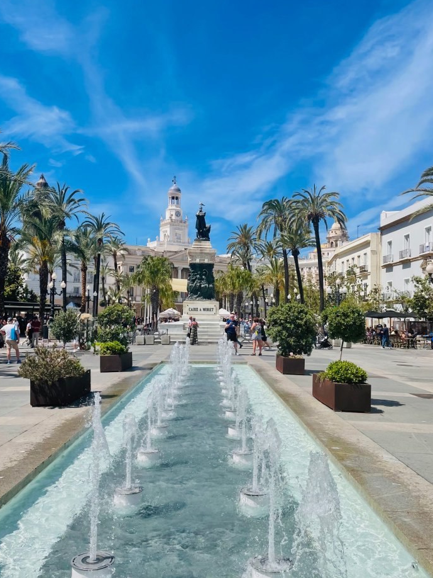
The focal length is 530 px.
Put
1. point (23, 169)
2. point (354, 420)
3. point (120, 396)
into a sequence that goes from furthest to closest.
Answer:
1. point (23, 169)
2. point (120, 396)
3. point (354, 420)

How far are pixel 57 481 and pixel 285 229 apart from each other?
41.3m

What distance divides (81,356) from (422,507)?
19914 mm

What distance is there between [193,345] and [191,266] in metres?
12.8

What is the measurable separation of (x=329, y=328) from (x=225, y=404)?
395 centimetres

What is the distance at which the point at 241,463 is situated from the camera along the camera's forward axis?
6.68 m

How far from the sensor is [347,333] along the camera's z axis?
13.4m

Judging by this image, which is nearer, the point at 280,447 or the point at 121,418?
the point at 280,447

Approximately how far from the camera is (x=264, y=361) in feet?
66.7

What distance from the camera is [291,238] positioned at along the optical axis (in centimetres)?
4361

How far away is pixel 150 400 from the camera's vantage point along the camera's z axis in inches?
332

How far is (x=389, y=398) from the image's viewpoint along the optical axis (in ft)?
37.5

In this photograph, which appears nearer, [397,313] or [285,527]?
[285,527]

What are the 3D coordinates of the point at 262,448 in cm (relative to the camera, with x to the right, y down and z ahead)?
(52, 181, 604)

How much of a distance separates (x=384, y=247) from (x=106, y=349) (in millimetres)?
44659

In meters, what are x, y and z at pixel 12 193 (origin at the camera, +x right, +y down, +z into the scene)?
(-10.45, -4.89, 27.27)

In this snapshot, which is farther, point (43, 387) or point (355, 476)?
point (43, 387)

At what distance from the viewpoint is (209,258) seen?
43.5 meters

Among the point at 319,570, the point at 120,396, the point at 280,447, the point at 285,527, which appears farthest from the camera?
the point at 120,396

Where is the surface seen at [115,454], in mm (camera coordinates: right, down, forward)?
(-1344, 2205, 7106)

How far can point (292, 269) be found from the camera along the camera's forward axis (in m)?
79.9

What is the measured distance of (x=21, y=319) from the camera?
4179 centimetres

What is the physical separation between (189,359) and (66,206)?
24.7 metres
